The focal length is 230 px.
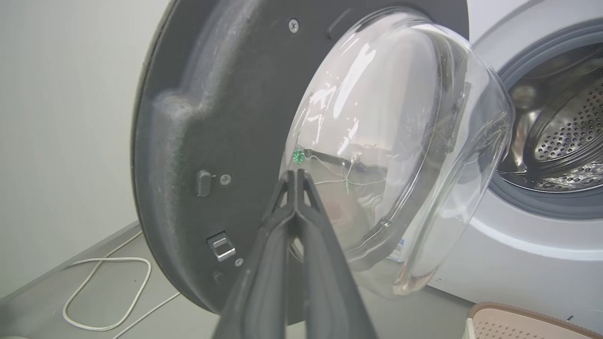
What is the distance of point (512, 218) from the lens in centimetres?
46.2

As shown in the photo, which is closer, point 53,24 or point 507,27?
point 507,27

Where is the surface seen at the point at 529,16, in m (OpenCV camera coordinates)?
(0.360, -0.228, 0.341)

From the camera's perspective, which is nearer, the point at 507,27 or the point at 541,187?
the point at 507,27

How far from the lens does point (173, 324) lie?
0.561 meters

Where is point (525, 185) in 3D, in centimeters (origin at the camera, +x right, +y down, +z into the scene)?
(46.1, 4.9, 45.6)

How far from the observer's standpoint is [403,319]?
0.564 m

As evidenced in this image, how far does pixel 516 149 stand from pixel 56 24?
1.109 metres

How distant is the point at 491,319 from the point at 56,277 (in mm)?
1196

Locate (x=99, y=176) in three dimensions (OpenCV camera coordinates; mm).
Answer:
(-657, 51, 733)

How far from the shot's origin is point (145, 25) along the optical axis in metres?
0.667

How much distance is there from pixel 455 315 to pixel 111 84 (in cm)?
114.0

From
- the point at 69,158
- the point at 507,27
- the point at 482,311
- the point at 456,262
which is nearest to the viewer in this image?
the point at 507,27

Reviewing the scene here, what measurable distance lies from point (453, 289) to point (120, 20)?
45.56 inches

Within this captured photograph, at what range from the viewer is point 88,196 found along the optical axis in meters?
0.728

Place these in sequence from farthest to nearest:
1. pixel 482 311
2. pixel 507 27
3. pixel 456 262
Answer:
1. pixel 456 262
2. pixel 482 311
3. pixel 507 27

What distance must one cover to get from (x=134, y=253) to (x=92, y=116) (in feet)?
1.542

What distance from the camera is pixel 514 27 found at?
0.355 m

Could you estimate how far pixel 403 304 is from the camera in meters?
0.595

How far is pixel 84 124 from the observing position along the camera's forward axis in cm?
66.0

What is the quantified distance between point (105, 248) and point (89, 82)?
0.574 m

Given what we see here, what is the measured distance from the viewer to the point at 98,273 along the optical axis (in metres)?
0.703

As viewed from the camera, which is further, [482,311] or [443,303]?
[443,303]
